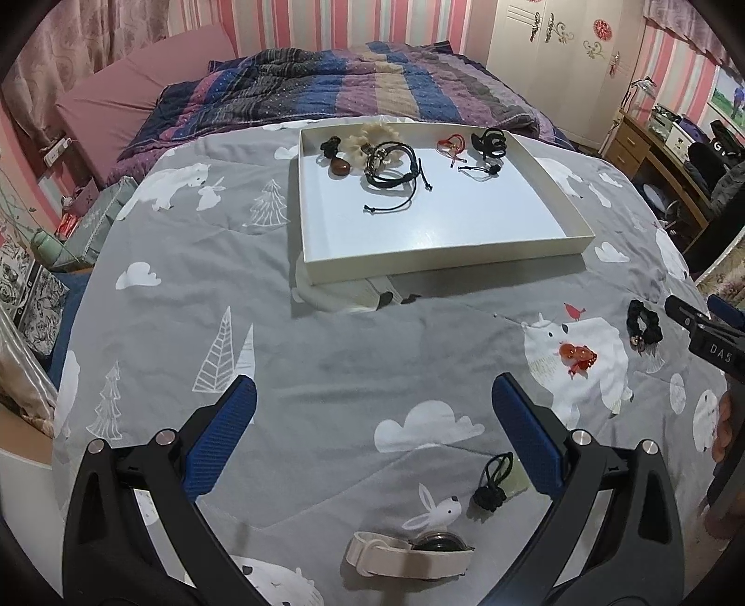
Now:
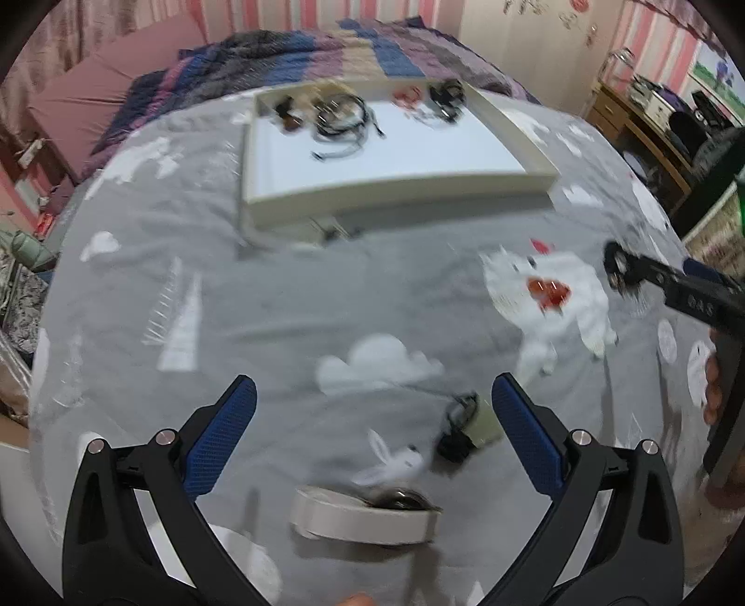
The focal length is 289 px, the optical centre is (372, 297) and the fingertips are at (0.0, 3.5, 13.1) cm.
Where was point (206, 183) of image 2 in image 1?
[253, 225]
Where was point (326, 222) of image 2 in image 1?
[381, 284]
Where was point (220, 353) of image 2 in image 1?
[278, 410]
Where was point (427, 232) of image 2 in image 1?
[475, 299]
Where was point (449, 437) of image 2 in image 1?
[485, 489]
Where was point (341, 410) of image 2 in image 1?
[394, 467]
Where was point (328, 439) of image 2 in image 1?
[381, 491]
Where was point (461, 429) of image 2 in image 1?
[496, 483]
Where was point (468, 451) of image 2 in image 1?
[501, 502]
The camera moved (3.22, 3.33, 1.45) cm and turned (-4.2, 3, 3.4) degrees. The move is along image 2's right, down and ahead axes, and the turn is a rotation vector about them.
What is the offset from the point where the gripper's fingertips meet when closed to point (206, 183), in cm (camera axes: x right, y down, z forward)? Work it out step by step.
Match in image 1: (253, 225)
Lens distortion: too large to triangulate
Depth by eye ≈ 25.4 cm
Right of the camera ≈ -17.7 cm
Down from the camera ≈ -12.1 cm
From the fingertips = (right, down, depth) − fingertips = (-17.7, -12.1, 25.4) − (0.0, 3.5, 13.1) = (-17.7, -15.6, 12.3) cm
Between the fingers? no
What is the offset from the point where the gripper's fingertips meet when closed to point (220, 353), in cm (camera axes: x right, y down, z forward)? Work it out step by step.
Match in image 1: (278, 410)
Lens distortion: too large to triangulate
Depth by eye ≈ 17.8 cm
Right of the camera ≈ -10.6 cm
Down from the camera ≈ 3.9 cm
From the fingertips = (right, down, depth) − fingertips = (-10.6, 3.9, 17.8) − (0.0, 3.5, 13.1) = (-10.6, 0.4, 4.7) cm
Between the fingers? no
